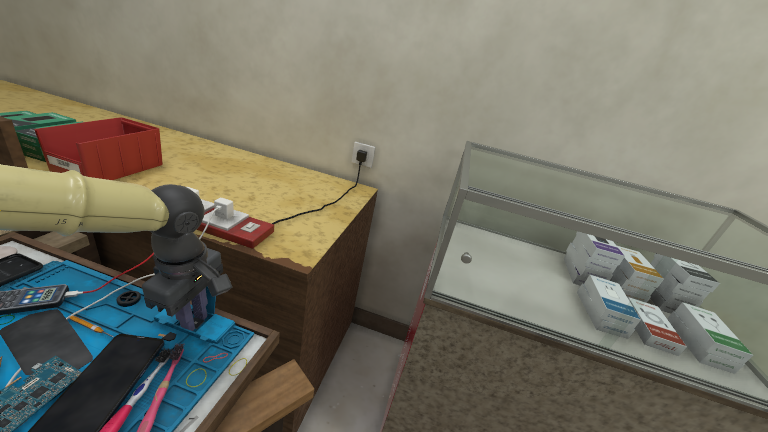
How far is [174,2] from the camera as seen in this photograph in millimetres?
1160

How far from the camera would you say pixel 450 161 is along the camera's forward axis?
1.137 metres

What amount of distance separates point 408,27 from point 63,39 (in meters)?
1.495

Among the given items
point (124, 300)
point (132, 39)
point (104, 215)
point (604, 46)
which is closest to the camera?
point (104, 215)

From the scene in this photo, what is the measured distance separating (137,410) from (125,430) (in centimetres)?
2.8

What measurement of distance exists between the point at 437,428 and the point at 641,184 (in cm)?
98.7

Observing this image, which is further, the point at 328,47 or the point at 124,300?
the point at 328,47

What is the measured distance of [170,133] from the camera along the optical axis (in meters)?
1.333

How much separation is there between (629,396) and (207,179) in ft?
4.228

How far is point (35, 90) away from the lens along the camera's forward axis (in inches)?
58.31

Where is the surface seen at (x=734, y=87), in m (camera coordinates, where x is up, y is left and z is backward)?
(0.348, -0.949, -0.857)

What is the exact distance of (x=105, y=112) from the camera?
140.4 cm

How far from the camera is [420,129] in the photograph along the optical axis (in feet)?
3.668

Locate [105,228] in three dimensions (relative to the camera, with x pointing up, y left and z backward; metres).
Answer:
(-0.014, 0.321, -0.365)

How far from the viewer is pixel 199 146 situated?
1.269 meters

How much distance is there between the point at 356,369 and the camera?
135.8cm

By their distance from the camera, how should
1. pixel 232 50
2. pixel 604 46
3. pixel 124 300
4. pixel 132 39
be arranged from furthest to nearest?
pixel 132 39, pixel 232 50, pixel 604 46, pixel 124 300

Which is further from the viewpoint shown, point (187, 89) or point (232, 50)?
point (187, 89)

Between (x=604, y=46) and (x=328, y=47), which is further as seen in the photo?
(x=328, y=47)

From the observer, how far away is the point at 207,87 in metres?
1.267

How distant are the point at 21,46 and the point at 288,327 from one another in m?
1.836

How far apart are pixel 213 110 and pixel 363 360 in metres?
1.240

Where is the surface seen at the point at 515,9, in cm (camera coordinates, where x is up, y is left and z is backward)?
(59.4, -37.8, -91.1)
